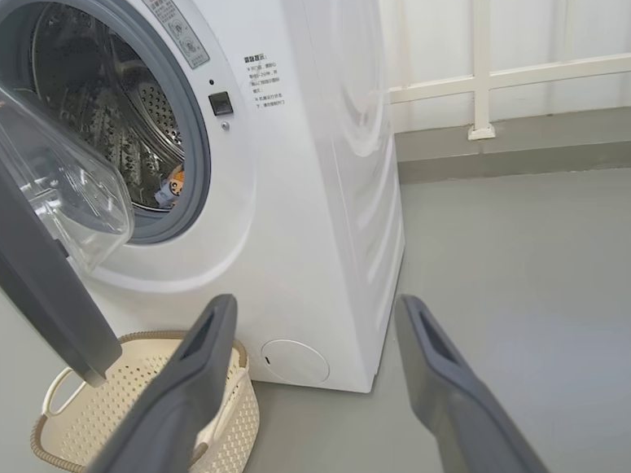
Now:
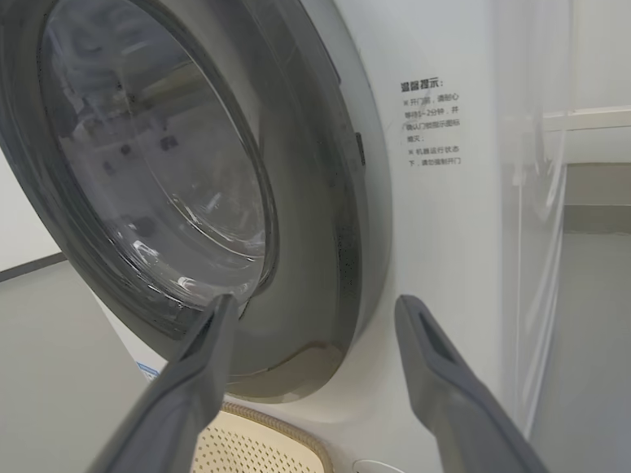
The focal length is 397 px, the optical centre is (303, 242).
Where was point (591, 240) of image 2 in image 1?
[436, 187]
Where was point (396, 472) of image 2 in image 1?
[290, 341]
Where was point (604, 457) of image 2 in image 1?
[440, 323]
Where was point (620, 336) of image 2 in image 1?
[452, 248]
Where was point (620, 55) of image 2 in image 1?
[437, 40]
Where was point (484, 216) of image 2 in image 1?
[302, 133]
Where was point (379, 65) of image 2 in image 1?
[230, 48]
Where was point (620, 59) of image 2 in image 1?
[437, 43]
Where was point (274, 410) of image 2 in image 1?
hidden
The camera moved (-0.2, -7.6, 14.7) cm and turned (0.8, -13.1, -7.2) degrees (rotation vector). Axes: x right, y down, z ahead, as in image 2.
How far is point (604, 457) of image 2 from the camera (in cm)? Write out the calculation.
Match in image 1: (440, 323)
Lens distortion: too large to triangulate
Estimated depth ≈ 47.7 cm
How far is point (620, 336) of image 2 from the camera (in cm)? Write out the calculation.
Match in image 1: (452, 248)
Lens distortion: too large to triangulate
Estimated depth ≈ 63.7 cm
